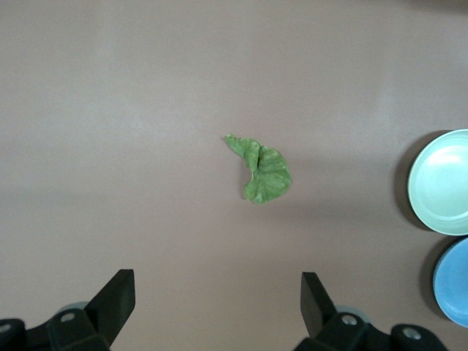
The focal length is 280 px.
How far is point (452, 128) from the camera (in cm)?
52.5
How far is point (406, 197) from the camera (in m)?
0.54
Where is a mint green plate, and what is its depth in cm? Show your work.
Pixel: (437, 182)
Edges: (438, 137), (438, 231)
Size in the image = 231 − 137 = 94 px
Real size ≈ 17.5 cm
Depth = focal length × real size / size in the image = 280 × 17.5 / 94 = 52.1 cm
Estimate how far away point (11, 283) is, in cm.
54.6
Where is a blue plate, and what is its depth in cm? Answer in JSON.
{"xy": [450, 274], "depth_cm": 55.0}
